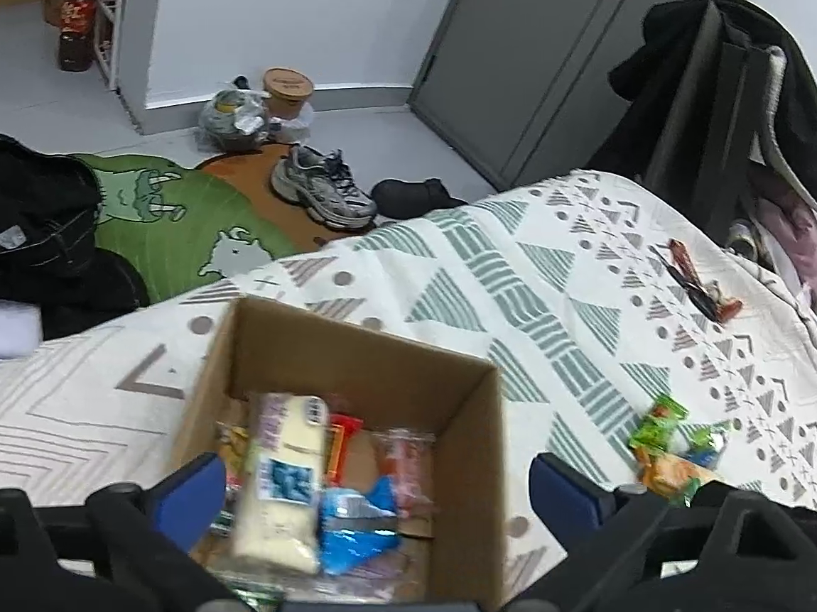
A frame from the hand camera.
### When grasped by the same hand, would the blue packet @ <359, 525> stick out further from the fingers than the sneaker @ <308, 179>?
no

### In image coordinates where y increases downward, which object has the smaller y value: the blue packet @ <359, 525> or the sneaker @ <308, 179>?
the sneaker

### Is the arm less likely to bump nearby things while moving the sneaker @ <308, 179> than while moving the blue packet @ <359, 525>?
no

